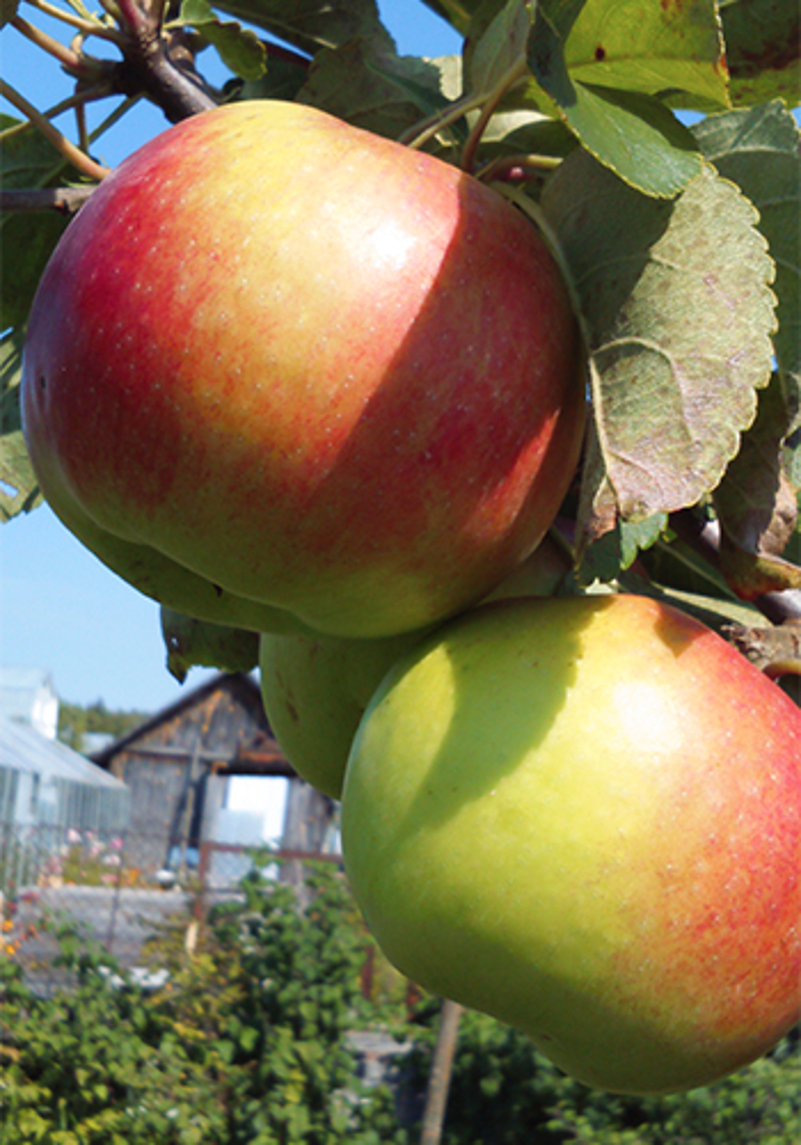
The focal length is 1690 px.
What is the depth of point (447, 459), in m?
0.26
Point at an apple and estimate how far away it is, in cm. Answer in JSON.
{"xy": [303, 376], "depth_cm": 25.3}
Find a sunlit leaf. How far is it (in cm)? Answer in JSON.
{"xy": [662, 335], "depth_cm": 25.6}
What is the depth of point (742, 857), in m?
0.26
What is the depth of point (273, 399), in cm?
25.3
